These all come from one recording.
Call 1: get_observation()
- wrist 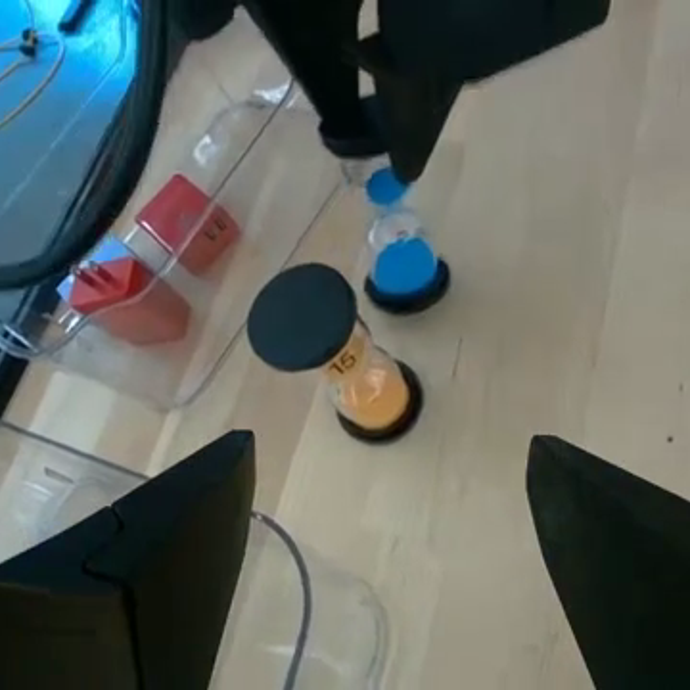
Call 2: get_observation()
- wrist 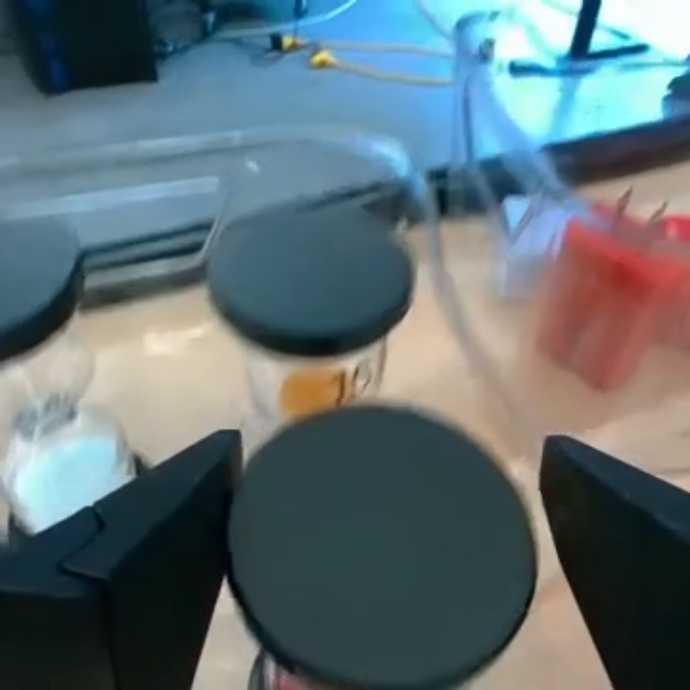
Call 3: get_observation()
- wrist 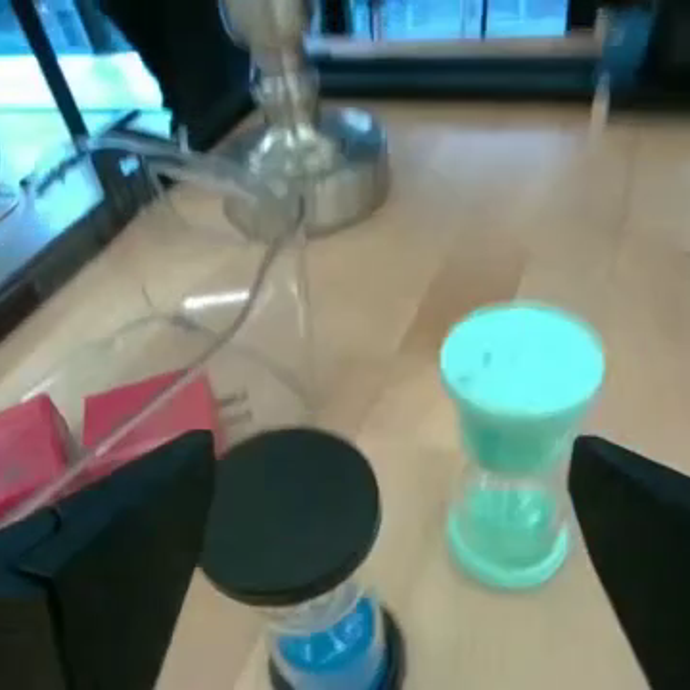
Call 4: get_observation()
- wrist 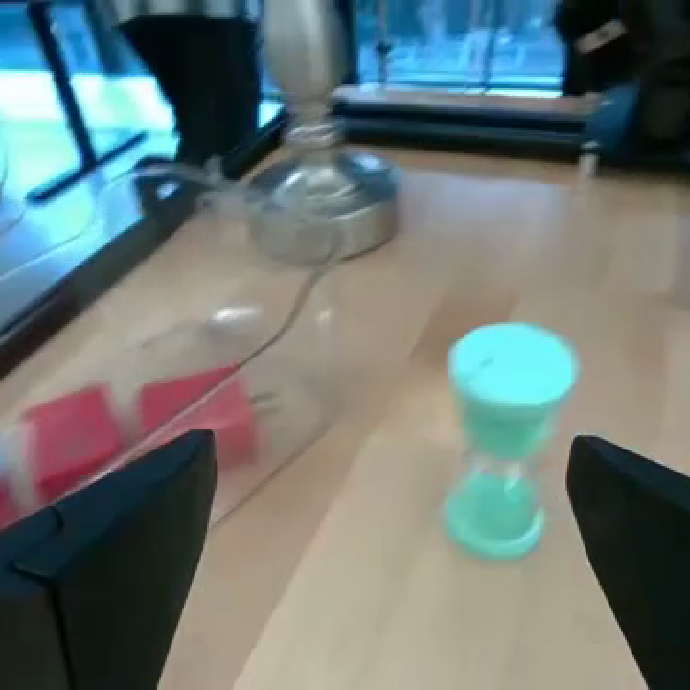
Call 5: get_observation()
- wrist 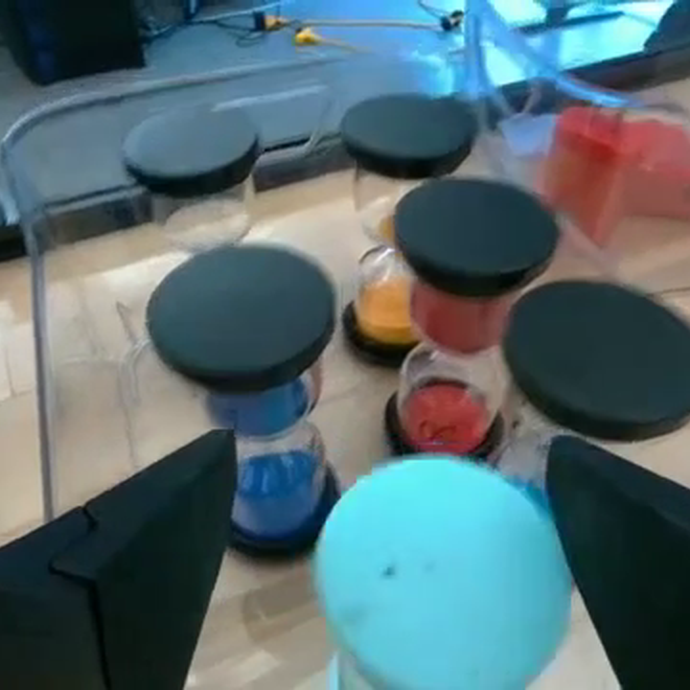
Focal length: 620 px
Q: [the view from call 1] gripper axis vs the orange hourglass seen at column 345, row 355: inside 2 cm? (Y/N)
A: N
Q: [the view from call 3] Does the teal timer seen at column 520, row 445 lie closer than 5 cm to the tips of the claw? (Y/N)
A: N
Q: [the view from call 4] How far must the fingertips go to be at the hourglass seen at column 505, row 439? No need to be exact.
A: Around 13 cm to the hourglass seen at column 505, row 439.
